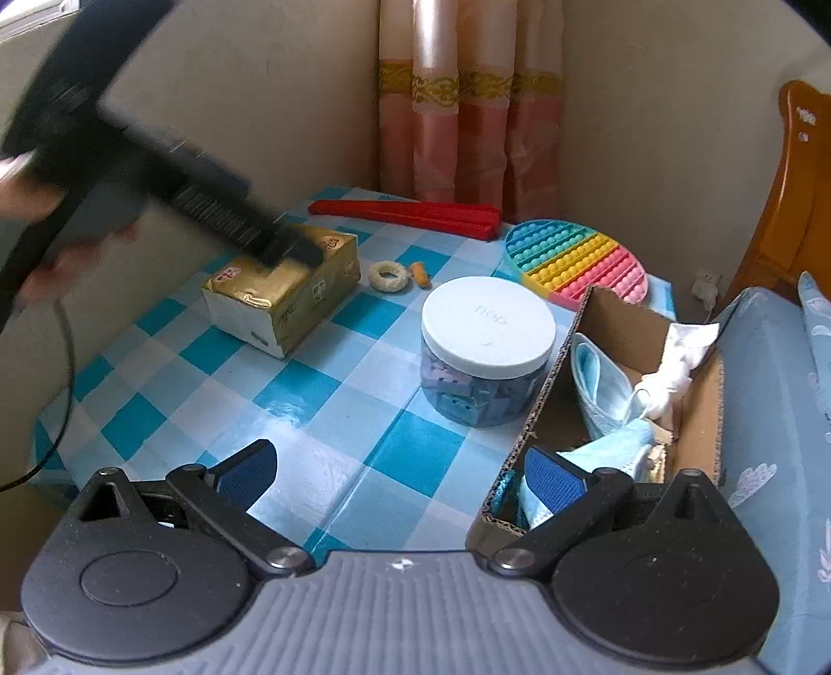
Do you think the white lid is narrow enough for the gripper fingers if they open to 18 cm?
A: Yes
B: No
A: Yes
To get the rainbow pop toy over to the white lid, would it have to move closer to the camera or farther from the camera?
A: closer
B: farther
A: closer
In camera terms, the target is the cloth seen at (x=468, y=104): what left/right, up/down and forward/back move should the rainbow pop toy seen at (x=555, y=258) make to get there?
A: right 7 cm; up 32 cm; forward 12 cm
B: left 7 cm; up 32 cm; forward 12 cm
C: right 7 cm; down 32 cm; forward 12 cm
D: left 7 cm; down 32 cm; forward 12 cm
B: left 7 cm; up 32 cm; forward 12 cm
When the white lid is moved to the cloth seen at (x=468, y=104), is the motion up or down in the image?
A: up
B: down
A: up
